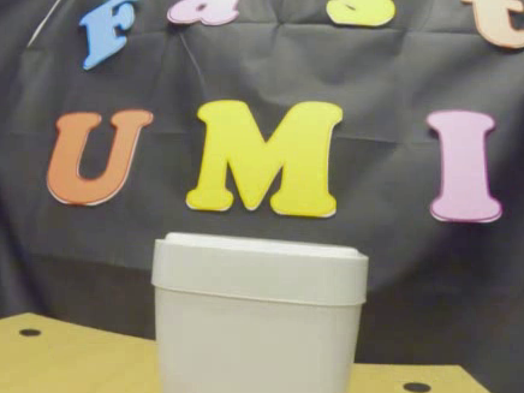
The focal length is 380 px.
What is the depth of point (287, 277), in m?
0.310
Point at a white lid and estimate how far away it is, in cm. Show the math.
Location: (293, 272)
Edges: (154, 261), (365, 278)
Span in the image = √((365 − 154)² + (278 − 261)²) = 212 px
Physical span ≈ 18.4 cm
Depth = focal length × physical span ÷ span in the image = 380 × 18.4 ÷ 212 = 33.0 cm
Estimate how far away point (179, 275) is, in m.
0.312
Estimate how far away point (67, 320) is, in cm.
86.2
